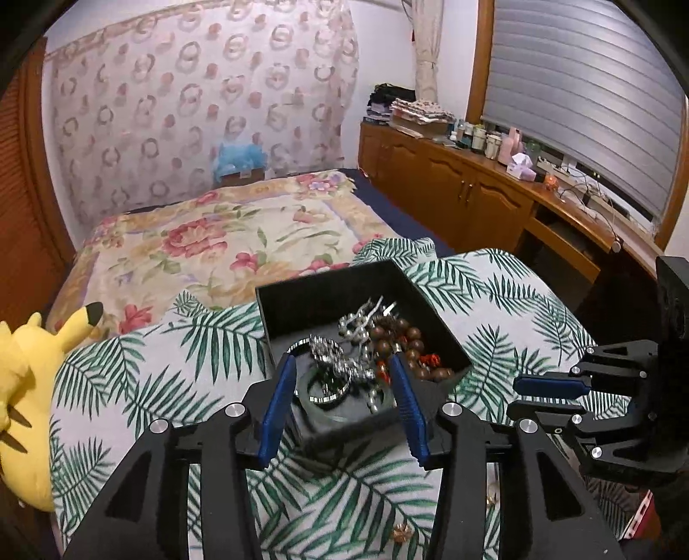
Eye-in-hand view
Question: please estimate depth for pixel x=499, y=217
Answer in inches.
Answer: Approximately 43.6in.

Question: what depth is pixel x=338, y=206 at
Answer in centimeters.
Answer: Somewhere near 108.2cm.

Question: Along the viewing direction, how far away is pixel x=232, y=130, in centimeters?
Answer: Maybe 148.2cm.

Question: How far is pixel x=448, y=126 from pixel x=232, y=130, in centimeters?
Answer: roughly 147.8cm

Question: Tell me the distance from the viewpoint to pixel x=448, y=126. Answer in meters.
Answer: Somewhere near 1.412m.

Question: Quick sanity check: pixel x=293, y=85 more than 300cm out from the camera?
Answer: no

